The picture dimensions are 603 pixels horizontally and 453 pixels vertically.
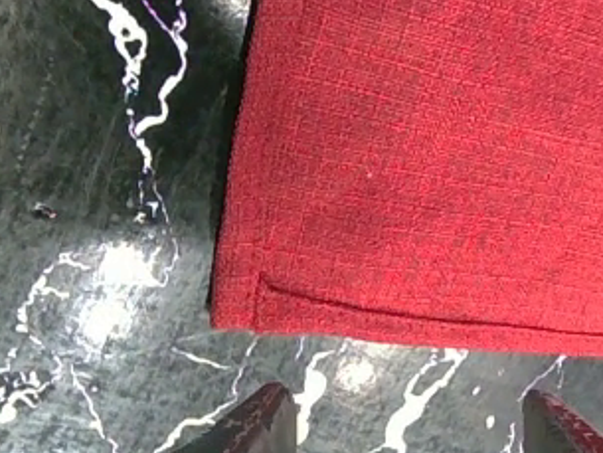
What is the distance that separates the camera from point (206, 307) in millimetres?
191

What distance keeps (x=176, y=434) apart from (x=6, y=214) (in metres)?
0.071

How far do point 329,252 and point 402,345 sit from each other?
0.129ft

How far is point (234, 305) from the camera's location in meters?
0.188

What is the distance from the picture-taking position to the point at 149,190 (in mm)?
175

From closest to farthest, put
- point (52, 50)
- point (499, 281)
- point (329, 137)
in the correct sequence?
1. point (52, 50)
2. point (329, 137)
3. point (499, 281)

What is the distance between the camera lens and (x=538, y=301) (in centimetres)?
21.8

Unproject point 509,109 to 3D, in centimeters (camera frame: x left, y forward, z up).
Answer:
(-5.2, 19.1, 2.9)

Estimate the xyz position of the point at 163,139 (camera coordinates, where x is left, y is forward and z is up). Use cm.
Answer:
(2.8, 17.2, 1.8)

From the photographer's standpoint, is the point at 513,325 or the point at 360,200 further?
the point at 513,325

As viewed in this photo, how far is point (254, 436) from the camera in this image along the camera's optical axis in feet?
0.376

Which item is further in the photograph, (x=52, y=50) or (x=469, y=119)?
(x=469, y=119)

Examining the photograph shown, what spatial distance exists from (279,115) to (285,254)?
3.3 cm

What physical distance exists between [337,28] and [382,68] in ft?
0.046

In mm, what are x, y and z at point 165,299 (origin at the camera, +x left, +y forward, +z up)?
(31, 187, -17)

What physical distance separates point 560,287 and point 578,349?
0.025 m

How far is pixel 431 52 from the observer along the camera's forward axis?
0.179m

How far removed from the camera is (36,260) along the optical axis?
0.175 m

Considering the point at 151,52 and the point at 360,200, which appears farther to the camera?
the point at 360,200

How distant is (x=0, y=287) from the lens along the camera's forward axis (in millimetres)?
176

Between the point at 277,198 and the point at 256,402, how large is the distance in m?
0.061

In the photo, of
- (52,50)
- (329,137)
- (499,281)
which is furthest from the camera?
(499,281)

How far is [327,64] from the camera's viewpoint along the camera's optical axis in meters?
0.175
